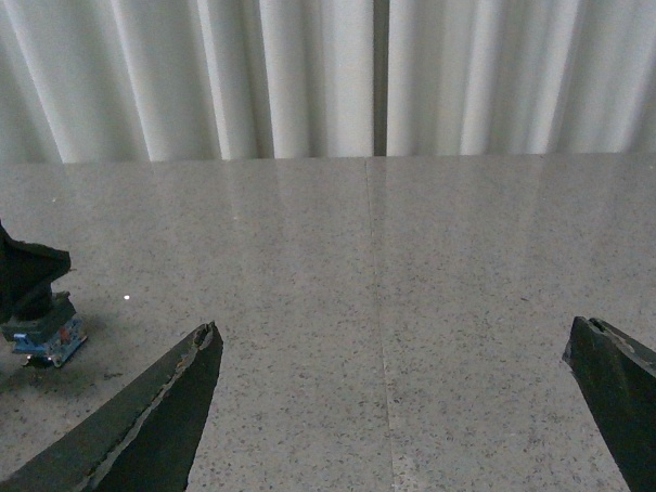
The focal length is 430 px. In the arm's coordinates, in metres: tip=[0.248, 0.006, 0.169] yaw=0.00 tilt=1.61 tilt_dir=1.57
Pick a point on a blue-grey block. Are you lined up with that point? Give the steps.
Blue-grey block: pixel (43, 335)
Where the gripper would land if lowered vertically: below the picture
Offset right in the picture ≈ -0.209 m
Offset up in the picture ≈ 0.137 m
Picture right, in the arm's axes = (cos(yaw), sin(yaw)) = (cos(0.00), sin(0.00)) = (1.000, 0.000)
Picture up, in the arm's axes = (-sin(yaw), cos(yaw)) = (0.000, 1.000)
Move = offset right × picture right + offset up × picture up = -0.209 × (1.000, 0.000) + 0.137 × (0.000, 1.000) = (-0.209, 0.137) m
Target = tip + move = (0.248, 0.006) + (-0.209, 0.137) = (0.039, 0.143) m
Length of the move = √((-0.209)² + 0.137²) = 0.250 m
Lined up (within 0.02 m)? 0.250 ≥ 0.02, so no
